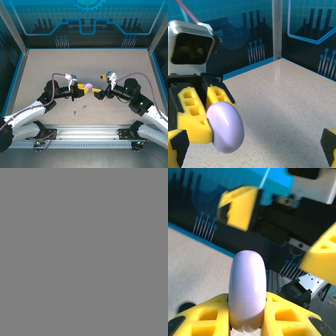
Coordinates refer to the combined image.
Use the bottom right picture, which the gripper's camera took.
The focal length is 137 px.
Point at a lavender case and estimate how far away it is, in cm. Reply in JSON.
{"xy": [247, 290], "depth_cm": 6.4}
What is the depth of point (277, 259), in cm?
73.5
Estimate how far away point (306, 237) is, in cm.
16.4
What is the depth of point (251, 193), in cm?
16.1
